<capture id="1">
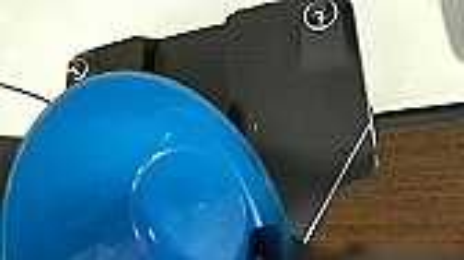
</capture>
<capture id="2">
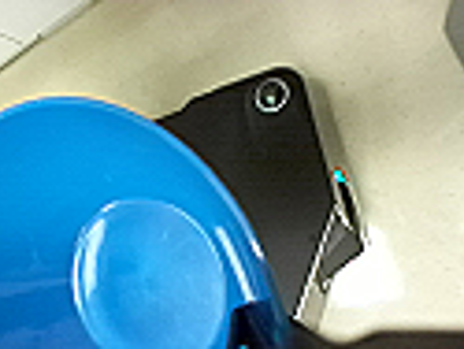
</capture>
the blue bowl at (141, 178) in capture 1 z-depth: 18.9 cm
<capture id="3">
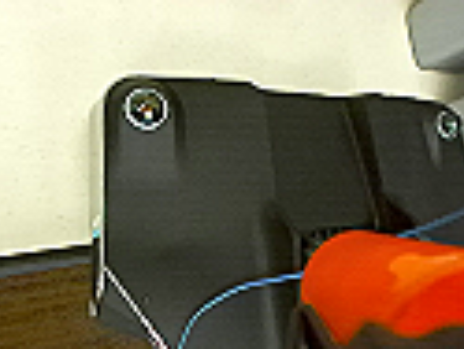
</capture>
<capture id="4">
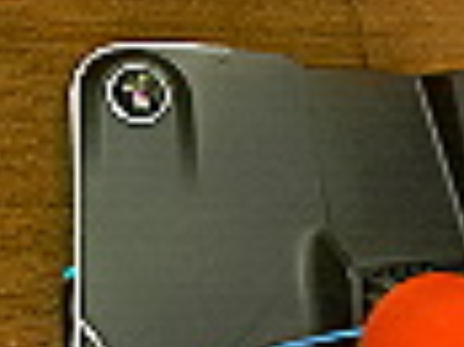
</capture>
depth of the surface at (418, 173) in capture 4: 55.2 cm
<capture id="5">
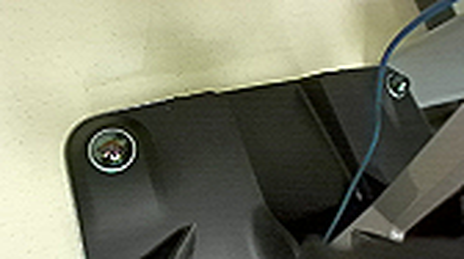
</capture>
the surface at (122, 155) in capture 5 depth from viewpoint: 30.7 cm
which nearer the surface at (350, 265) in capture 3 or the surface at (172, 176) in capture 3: the surface at (350, 265) in capture 3
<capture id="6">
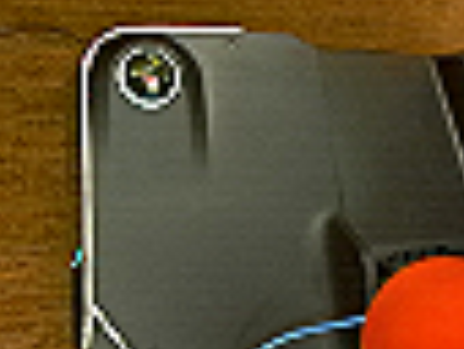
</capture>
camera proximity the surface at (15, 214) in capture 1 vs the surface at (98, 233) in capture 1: the surface at (15, 214) in capture 1
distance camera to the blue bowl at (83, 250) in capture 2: 19.8 cm
